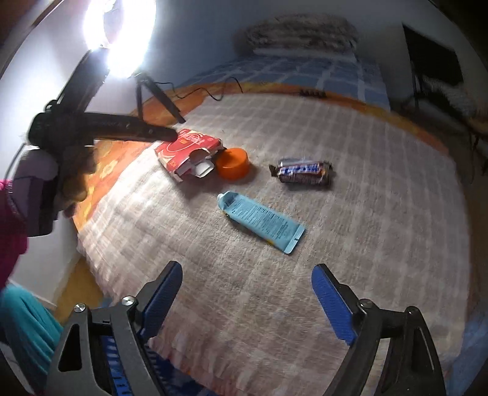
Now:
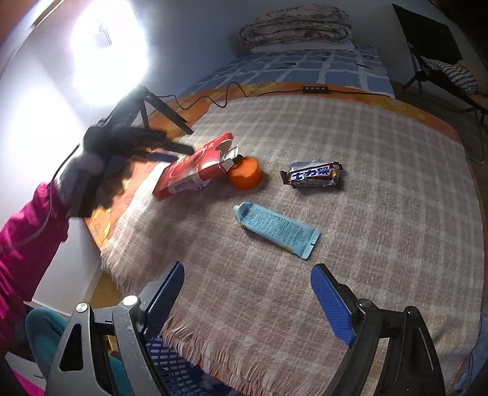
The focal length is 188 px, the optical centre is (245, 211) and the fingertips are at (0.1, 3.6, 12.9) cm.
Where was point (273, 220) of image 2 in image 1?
[258, 211]
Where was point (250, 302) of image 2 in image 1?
[227, 295]
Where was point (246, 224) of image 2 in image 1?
[229, 213]
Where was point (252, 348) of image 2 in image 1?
[227, 345]
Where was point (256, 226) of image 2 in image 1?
[240, 216]
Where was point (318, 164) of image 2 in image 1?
[308, 162]
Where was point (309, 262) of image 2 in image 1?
[292, 257]
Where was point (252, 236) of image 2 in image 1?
[234, 226]
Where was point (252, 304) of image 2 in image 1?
[230, 297]
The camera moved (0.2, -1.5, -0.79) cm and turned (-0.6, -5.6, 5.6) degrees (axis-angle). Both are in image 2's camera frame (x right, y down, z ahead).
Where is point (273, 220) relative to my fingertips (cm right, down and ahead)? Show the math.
Same point in image 1: (258, 211)
Lens distortion: small
With the camera's turn undone = (258, 211) rotated by (0.6, 5.6, -5.6) degrees = (276, 207)
Shift in y = 207 - 220 = -13 px
Pixels from centre = 207 - 211 = -4 px
Depth = (focal length × move down - pixels from centre × move ahead) / shift = (188 × (-1.5) - (-4) × (-0.79)) / (-13) = (-282 - 3.16) / (-13) = -285.16 / (-13) = 21.9 cm
Right of the camera = (x - centre x) × depth / focal length = (273 - 245) × 21.9 / 188 = 3.3 cm
Down from the camera = (y - centre y) × depth / focal length = (220 - 211) × 21.9 / 188 = 1.0 cm
Offset = (right, down, depth) - fingertips = (3.3, 1.0, 21.9) - (0.1, 3.6, 12.9) = (3.2, -2.6, 9.0) cm
Would closing now pinch that exact spot? no
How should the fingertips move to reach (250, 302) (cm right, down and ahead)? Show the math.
Same point in image 1: (227, 295)
Lens distortion: small
With the camera's turn undone = (227, 295) rotated by (0.6, 5.6, -5.6) degrees = (254, 293)
Shift in y = 293 - 302 = -9 px, too small to triangulate
Estimated depth ≈ 18.8 cm
Right of the camera ≈ 0.5 cm
Down from the camera ≈ 9.9 cm
Offset = (right, down, depth) - fingertips = (0.5, 9.9, 18.8) - (0.1, 3.6, 12.9) = (0.4, 6.3, 5.9) cm
Would closing now pinch that exact spot? no
